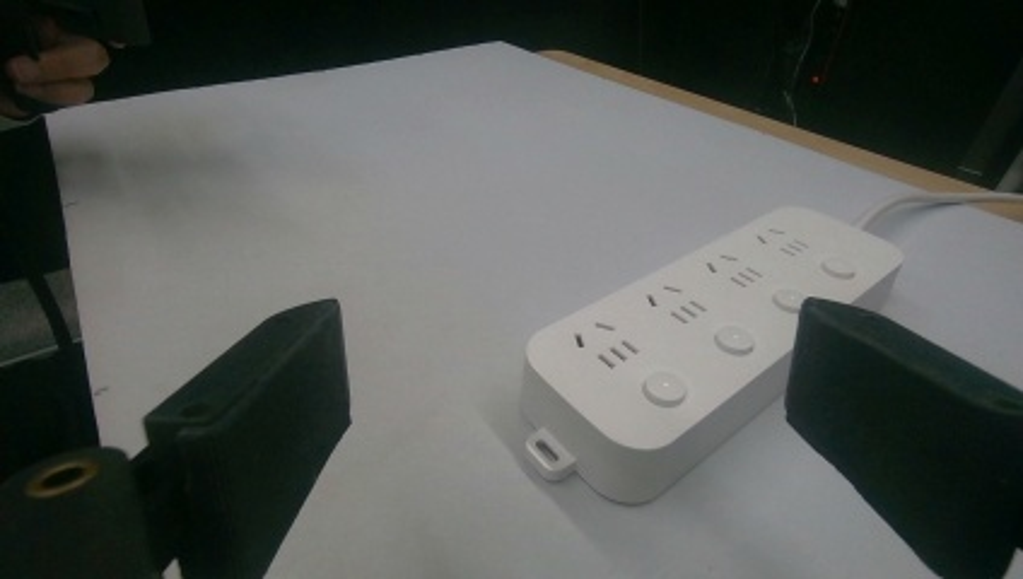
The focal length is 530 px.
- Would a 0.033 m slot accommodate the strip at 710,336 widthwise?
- No.
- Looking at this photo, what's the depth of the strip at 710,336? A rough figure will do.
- Approx. 0.21 m.
